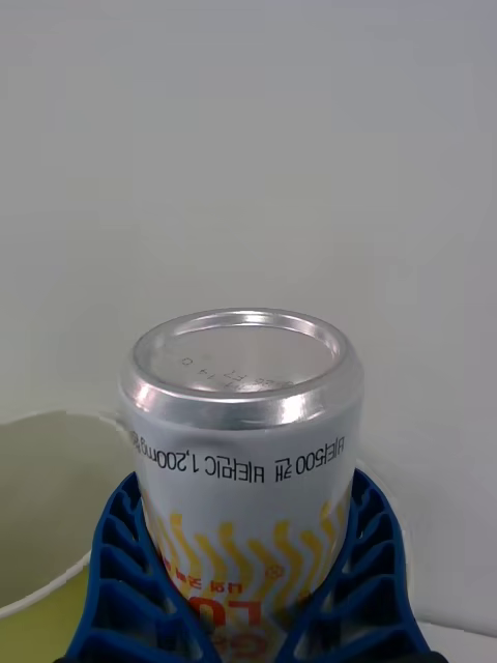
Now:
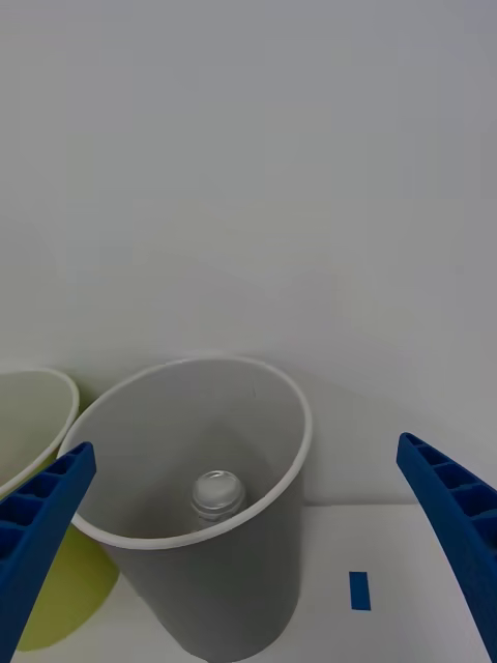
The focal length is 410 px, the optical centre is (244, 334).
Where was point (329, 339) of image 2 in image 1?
[433, 453]
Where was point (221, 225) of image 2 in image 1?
[341, 317]
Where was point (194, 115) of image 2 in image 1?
[341, 196]
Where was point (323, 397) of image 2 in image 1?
[407, 507]
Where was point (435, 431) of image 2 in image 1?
out of view
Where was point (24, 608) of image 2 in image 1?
on the gripper
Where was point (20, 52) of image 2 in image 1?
[154, 97]
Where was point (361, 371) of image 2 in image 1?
[460, 491]
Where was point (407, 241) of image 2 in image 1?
out of view
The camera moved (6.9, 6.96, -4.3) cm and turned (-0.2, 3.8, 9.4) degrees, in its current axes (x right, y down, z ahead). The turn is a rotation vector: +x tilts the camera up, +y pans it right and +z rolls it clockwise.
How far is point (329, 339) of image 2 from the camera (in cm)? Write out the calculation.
Same point in image 1: (433, 453)
Lens distortion: small
With the camera's turn undone = (433, 453) rotated by (0.2, -3.8, -9.4) degrees = (417, 419)
Shift in x = 417 - 329 = 88 px
Pixels from centre = 417 - 244 = 173 px
Depth = (focal length * move right - pixels from centre * move ahead) / shift = (410 * 6.9 - 173 * (-4.3)) / 88 = (2829 - (-743.9)) / 88 = 3572.9 / 88 = 40.6 cm
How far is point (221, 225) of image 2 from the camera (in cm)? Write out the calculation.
Same point in image 1: (341, 317)
Lens distortion: small
With the camera's turn undone = (341, 317) rotated by (0.2, -3.8, -9.4) degrees = (309, 303)
Shift in x = 309 - 221 = 88 px
Pixels from centre = 309 - 244 = 65 px
Depth = (focal length * move right - pixels from centre * move ahead) / shift = (410 * 6.9 - 65 * (-4.3)) / 88 = (2829 - (-279.5)) / 88 = 3108.5 / 88 = 35.3 cm
